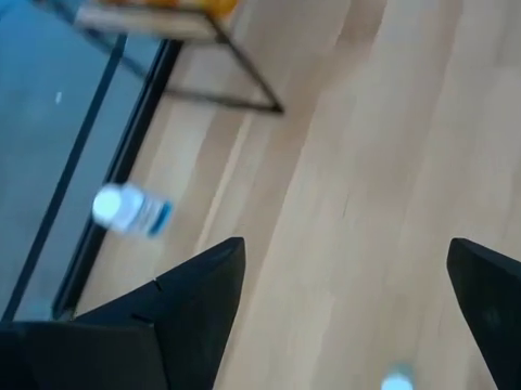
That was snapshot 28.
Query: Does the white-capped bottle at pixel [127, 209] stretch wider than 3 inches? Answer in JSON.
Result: {"result": false}
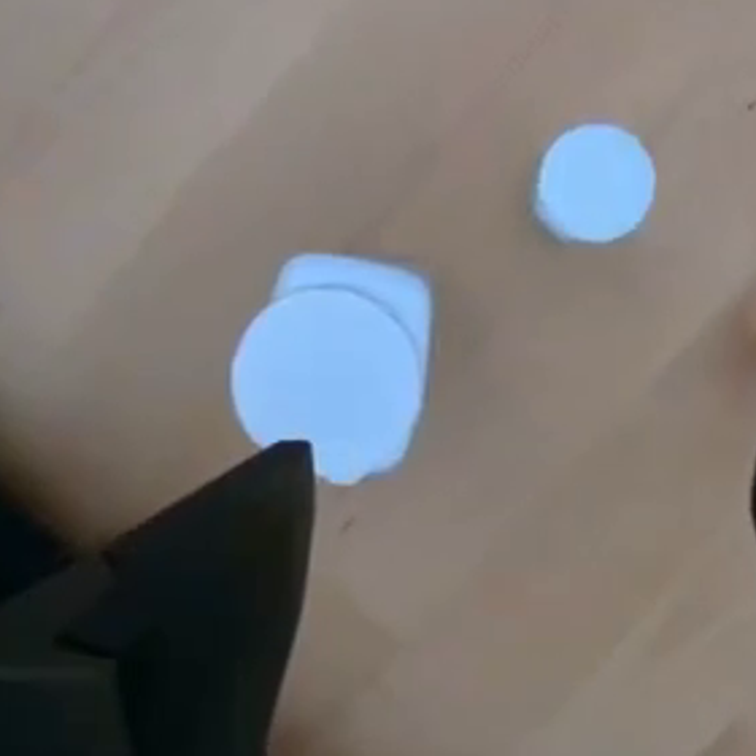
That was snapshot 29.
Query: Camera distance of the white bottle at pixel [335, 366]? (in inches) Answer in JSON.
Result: {"result_in": 7.1}
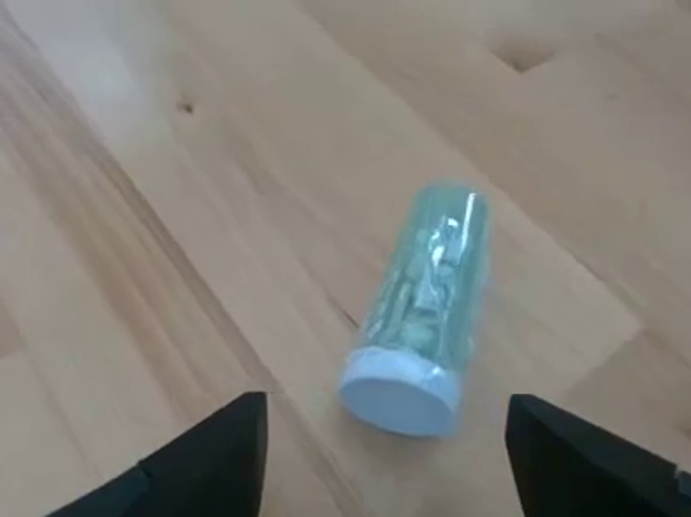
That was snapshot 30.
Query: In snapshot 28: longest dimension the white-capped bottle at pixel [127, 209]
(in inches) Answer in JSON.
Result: {"result_in": 3.5}
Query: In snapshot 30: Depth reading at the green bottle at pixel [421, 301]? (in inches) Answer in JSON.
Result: {"result_in": 5.2}
